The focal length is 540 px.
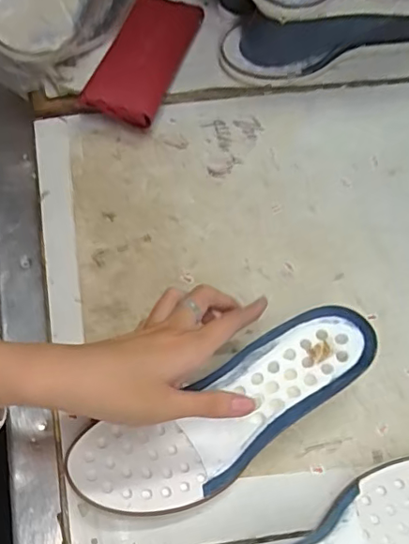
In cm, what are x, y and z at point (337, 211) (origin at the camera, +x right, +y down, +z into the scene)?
(11.4, -4.7, 54.6)

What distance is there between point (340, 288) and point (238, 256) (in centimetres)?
9.2

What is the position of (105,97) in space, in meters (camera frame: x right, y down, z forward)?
(-0.099, -0.158, 0.545)

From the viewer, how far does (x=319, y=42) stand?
24.27 inches

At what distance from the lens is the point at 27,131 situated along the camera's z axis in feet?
1.901

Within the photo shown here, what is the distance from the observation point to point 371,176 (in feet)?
1.872

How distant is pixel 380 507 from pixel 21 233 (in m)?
0.386

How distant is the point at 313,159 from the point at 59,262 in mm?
260

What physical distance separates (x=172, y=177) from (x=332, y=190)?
0.485 feet

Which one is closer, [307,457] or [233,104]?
[307,457]

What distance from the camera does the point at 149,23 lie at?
0.581 meters

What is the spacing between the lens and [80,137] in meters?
0.562

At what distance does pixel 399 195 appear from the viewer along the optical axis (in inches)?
22.34

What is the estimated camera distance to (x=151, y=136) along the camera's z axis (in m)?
0.571

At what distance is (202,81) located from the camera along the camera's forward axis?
60.9cm

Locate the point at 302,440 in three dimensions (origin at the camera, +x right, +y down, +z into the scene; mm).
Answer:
(74, 132, 419)

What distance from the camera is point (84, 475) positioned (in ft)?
1.202

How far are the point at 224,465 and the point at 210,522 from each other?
0.142 ft

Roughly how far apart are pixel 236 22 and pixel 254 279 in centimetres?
29.5
